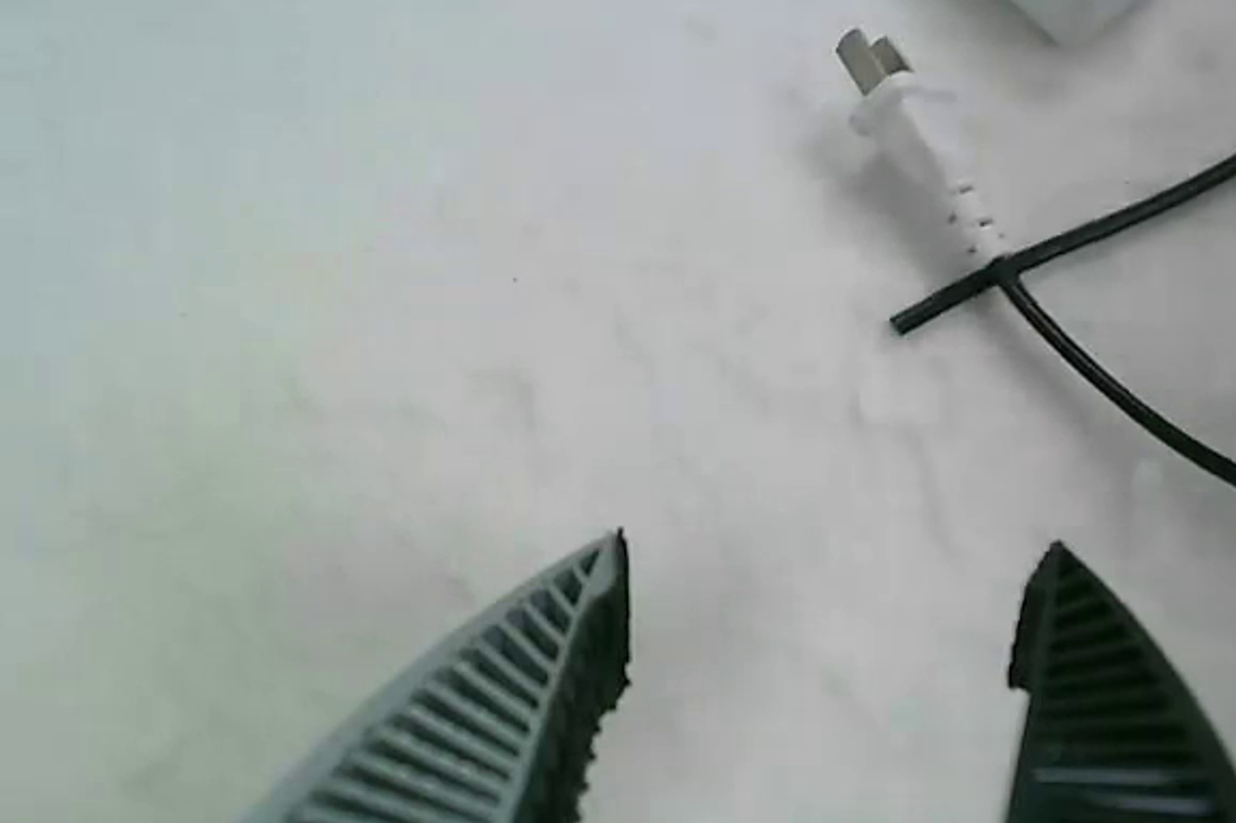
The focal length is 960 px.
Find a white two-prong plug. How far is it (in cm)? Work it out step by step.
Position in the image: (905, 112)
Opposite edges: (848, 32), (1005, 251)
Apparent span = sqrt((1005 - 848)^2 + (251 - 32)^2) = 269 px
Actual span: about 5.4 cm
Depth = focal length * actual span / apparent span = 960 * 5.4 / 269 = 19.3 cm
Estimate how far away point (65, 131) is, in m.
0.252
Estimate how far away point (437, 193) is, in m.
0.224
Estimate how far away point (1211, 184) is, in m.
0.185
